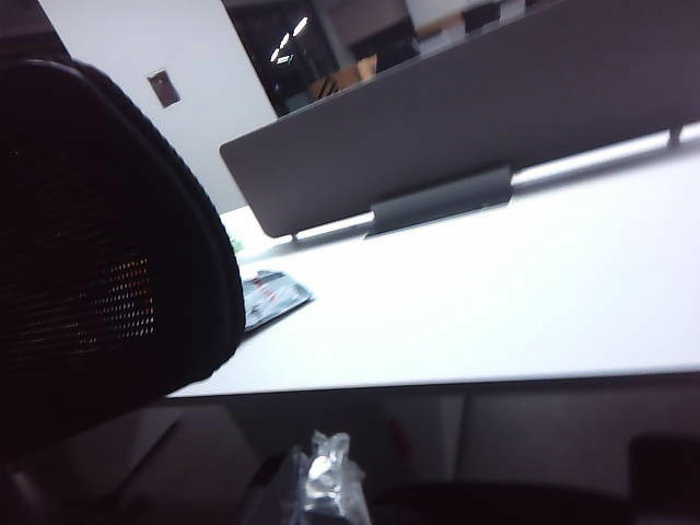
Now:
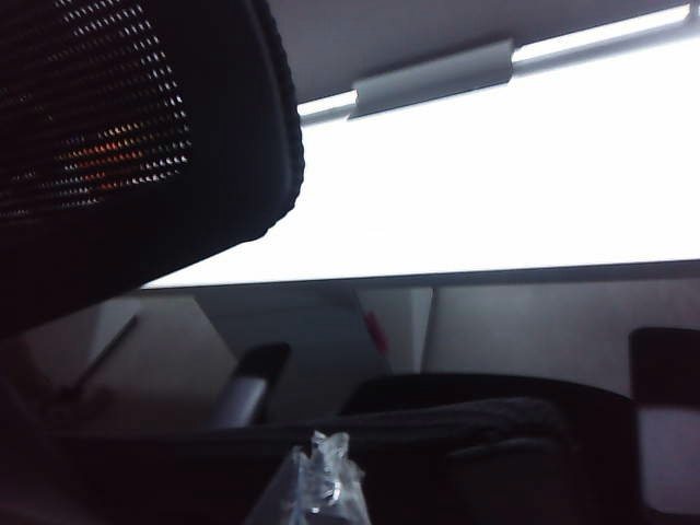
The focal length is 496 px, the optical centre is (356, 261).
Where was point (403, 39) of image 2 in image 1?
[414, 167]
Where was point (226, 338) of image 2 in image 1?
[255, 446]
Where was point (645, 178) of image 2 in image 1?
[620, 296]
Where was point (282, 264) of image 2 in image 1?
[297, 376]
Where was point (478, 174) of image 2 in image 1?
[475, 290]
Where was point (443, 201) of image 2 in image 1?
[442, 316]
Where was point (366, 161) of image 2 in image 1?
[379, 276]
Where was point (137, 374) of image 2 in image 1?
[172, 483]
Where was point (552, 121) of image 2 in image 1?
[544, 240]
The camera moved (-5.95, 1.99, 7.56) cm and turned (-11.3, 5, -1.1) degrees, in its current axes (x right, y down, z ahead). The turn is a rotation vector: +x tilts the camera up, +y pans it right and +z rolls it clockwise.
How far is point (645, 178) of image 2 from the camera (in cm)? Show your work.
In image 1: (620, 296)
Lens distortion: small
Corrected for the turn = (620, 296) rotated by (11.3, -5, 1.1) degrees = (568, 203)
Disparity in x = 568 − 645 = -77 px
Pixels from centre = 568 − 356 = 212 px
Depth = (focal length × move right − pixels from centre × move ahead) / disparity = (496 × (-5.95) − 212 × 7.56) / (-77) = (-2951.2 − 1602.72) / (-77) = -4553.92 / (-77) = 59.1 cm
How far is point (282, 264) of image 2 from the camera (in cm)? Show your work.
In image 1: (297, 376)
Lens distortion: small
Corrected for the turn = (297, 376) rotated by (11.3, -5, 1.1) degrees = (253, 275)
Disparity in x = 253 − 282 = -29 px
Pixels from centre = 253 − 356 = -103 px
Depth = (focal length × move right − pixels from centre × move ahead) / disparity = (496 × (-5.95) − (-103) × 7.56) / (-29) = (-2951.2 − (-778.68)) / (-29) = -2172.52 / (-29) = 74.9 cm
